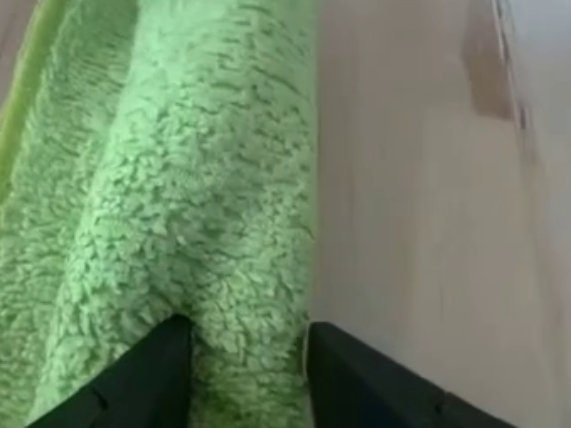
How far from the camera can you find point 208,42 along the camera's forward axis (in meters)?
0.113

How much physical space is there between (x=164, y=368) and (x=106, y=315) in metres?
0.022

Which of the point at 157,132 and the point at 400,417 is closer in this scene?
the point at 400,417

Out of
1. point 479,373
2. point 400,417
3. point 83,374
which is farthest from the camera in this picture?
point 479,373

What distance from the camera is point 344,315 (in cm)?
12.0

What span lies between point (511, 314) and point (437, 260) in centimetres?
2.0

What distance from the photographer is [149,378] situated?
0.074 metres

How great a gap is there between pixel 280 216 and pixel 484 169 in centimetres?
6.1

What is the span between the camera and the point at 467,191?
138 millimetres

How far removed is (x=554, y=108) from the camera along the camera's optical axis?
153mm

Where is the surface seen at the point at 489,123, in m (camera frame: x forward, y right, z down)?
(0.146, 0.050, -0.022)

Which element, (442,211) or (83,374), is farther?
(442,211)

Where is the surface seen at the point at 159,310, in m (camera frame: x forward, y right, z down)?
(0.098, -0.023, 0.018)

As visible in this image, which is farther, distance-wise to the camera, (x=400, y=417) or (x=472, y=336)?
(x=472, y=336)

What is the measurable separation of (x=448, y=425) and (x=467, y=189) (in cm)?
8.1

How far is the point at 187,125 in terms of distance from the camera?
105 millimetres

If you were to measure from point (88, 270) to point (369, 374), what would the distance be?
53 mm

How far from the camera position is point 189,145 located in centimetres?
10.4

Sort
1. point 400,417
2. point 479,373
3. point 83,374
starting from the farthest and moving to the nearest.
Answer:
point 479,373 > point 83,374 > point 400,417

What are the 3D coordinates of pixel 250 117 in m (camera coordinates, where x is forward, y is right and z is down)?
(0.109, -0.007, -0.019)

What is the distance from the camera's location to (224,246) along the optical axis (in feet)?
0.341

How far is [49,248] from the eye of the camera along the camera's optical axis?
0.367ft
